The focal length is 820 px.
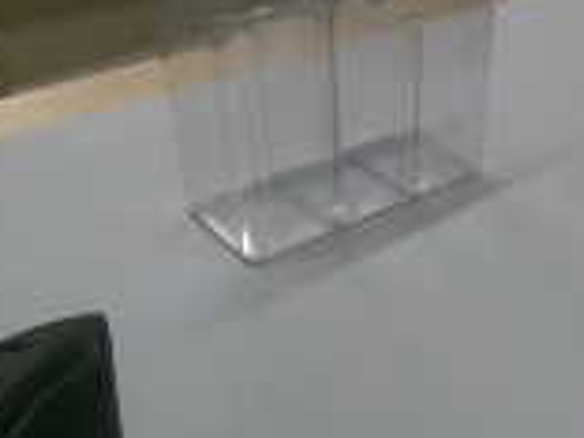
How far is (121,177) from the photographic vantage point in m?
0.40

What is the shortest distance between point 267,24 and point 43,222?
14.6 centimetres

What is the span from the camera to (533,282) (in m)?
0.31

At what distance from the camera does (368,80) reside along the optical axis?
0.32m

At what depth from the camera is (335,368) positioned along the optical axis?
27.7 centimetres

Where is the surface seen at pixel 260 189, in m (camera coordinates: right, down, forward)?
(-0.011, -0.011, 0.314)

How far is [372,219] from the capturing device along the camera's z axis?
0.35 m

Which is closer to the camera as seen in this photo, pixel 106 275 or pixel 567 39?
pixel 106 275

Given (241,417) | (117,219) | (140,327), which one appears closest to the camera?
(241,417)

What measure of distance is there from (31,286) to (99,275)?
2.5 centimetres

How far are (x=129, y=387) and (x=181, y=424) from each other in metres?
0.03

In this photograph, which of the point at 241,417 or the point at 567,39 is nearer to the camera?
the point at 241,417

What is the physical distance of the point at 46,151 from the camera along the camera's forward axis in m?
0.42

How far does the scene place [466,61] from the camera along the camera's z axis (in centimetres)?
33.9

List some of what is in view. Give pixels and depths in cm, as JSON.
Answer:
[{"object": "organizer", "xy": [335, 84], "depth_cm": 30.7}]

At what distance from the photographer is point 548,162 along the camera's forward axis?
386 millimetres

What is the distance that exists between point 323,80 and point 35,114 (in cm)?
26.2

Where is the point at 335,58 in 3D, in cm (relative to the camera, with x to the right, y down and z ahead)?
(1.7, -5.8, 30.2)
